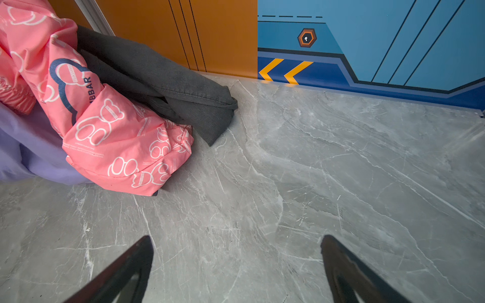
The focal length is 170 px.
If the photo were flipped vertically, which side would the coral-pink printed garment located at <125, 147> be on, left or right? left
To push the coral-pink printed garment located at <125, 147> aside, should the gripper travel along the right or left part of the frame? left
